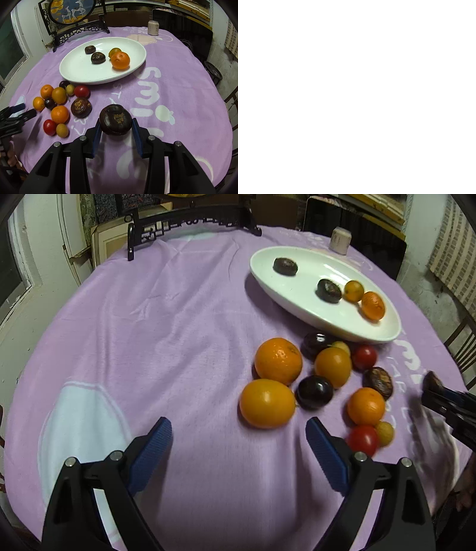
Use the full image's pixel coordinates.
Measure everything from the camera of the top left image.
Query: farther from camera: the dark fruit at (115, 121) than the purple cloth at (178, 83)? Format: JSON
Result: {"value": false}
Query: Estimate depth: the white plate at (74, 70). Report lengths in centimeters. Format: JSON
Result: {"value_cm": 23.7}
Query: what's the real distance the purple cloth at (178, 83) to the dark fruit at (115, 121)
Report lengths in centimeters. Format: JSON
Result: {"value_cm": 17.8}
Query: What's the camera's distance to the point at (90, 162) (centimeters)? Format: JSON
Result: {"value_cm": 11.1}
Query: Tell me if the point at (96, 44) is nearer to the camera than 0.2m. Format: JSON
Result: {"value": false}
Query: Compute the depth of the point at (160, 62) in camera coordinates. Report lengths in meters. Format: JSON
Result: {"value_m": 0.232}
